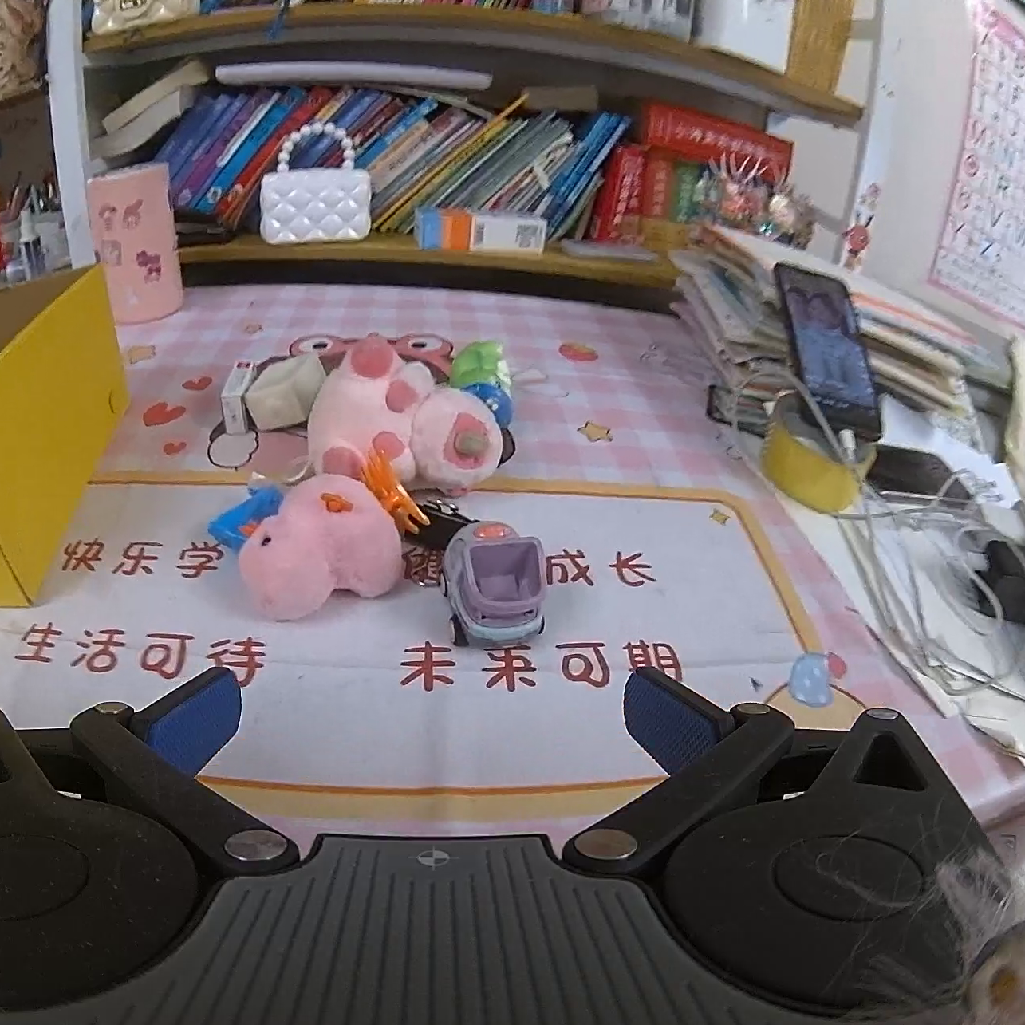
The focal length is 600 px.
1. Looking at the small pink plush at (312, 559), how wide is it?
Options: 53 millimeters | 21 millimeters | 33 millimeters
53 millimeters
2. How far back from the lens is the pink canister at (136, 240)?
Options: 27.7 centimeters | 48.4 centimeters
48.4 centimeters
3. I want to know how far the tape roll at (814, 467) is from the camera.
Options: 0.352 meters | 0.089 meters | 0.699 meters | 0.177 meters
0.352 meters
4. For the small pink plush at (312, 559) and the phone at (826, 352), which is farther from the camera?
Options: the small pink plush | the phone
the phone
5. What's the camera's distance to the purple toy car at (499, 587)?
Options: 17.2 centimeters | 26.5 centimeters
26.5 centimeters
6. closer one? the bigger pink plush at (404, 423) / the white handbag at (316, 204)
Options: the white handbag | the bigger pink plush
the bigger pink plush
